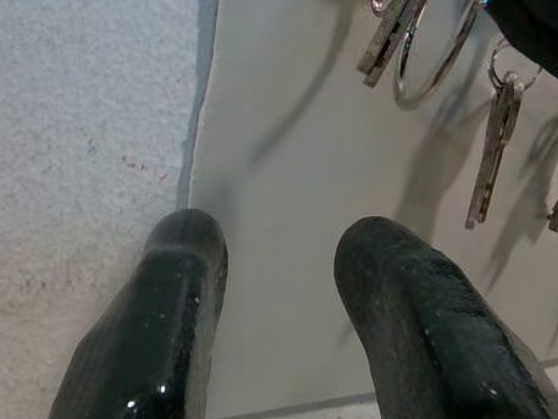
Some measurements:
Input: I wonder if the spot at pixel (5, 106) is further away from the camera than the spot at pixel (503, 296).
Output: nope
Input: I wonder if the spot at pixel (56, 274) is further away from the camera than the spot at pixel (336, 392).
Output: nope
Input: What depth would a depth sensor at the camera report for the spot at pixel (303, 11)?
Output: 159 mm
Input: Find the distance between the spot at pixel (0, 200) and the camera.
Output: 142 mm
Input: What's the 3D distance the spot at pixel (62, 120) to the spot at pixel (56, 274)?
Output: 51 mm
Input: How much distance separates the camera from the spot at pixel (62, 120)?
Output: 141 mm
